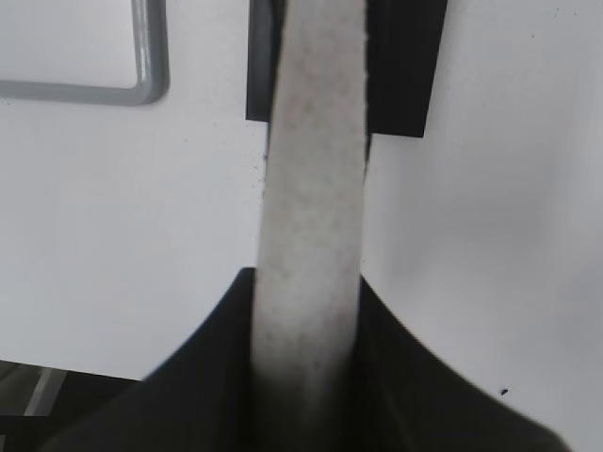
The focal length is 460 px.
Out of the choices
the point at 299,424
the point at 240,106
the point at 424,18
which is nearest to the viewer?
the point at 299,424

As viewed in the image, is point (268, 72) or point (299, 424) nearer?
point (299, 424)

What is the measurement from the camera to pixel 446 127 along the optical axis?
8.02 inches

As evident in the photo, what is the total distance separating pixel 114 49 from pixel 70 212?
0.295 feet

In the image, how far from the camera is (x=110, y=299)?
260mm

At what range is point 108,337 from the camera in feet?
0.886

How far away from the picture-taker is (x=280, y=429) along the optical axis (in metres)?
0.090

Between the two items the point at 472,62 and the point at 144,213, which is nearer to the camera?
the point at 472,62

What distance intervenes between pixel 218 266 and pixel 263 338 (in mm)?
156

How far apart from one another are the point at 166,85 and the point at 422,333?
17.8 centimetres

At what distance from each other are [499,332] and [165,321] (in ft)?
0.591

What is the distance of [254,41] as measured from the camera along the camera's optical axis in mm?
198

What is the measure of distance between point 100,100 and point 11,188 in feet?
0.249

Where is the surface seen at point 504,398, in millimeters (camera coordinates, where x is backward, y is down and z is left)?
(-256, 105, -111)

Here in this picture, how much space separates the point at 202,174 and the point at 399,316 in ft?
0.412

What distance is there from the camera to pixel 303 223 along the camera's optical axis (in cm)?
9.3

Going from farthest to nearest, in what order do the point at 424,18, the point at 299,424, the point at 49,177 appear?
the point at 49,177
the point at 424,18
the point at 299,424

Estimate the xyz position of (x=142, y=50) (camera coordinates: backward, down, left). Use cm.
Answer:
(-20.0, -6.8, 6.9)

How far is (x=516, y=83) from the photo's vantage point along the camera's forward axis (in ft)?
0.635

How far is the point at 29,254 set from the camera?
0.254 metres

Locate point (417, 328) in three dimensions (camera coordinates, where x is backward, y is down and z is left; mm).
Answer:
(-245, 63, -60)

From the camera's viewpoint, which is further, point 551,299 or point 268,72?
point 551,299

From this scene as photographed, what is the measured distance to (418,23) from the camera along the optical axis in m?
0.186
